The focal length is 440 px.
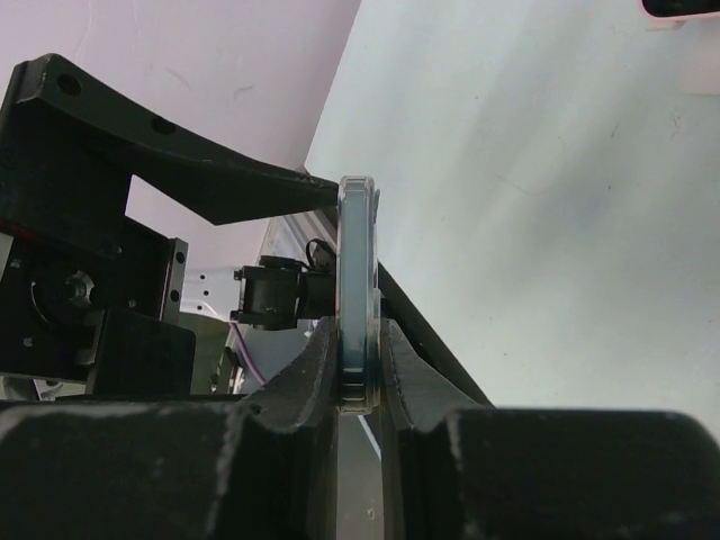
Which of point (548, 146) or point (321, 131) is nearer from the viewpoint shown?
point (548, 146)

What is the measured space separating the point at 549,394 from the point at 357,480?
307mm

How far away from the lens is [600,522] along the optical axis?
2.9cm

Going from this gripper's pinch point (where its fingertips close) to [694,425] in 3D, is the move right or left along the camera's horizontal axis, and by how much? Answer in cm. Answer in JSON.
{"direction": "right", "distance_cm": 2.6}

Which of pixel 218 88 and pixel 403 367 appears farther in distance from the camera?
pixel 218 88

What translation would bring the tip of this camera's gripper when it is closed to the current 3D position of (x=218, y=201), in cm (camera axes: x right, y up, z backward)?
(-7.0, 5.1, -6.4)

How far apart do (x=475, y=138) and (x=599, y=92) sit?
0.124 metres

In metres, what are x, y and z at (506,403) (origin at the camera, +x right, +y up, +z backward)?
(0.122, -0.112, -0.379)

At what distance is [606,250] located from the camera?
0.316m

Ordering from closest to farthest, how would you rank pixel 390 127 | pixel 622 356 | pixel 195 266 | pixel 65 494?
pixel 65 494 < pixel 622 356 < pixel 390 127 < pixel 195 266

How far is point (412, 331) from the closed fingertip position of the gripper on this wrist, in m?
0.350

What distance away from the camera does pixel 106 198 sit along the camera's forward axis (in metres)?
0.182

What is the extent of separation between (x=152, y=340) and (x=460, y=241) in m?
0.315

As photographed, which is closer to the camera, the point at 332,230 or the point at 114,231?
the point at 114,231

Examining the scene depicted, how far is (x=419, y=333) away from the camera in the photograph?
483mm

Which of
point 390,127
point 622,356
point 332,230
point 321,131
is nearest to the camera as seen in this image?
point 622,356

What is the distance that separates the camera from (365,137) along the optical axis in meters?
0.602

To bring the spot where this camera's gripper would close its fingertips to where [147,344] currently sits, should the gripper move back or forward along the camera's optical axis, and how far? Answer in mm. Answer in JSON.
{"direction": "forward", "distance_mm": 43}

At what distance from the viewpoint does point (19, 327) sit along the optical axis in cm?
15.7

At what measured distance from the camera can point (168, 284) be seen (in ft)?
0.718

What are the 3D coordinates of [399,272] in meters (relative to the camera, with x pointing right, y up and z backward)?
(0.041, 0.000, -0.515)

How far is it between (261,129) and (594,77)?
54.8cm

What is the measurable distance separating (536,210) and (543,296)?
2.84 inches

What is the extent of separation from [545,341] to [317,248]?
385mm

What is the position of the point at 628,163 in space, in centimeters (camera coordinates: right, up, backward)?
(18.6, 7.7, -30.8)

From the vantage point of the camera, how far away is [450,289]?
0.445 m

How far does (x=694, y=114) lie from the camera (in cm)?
27.6
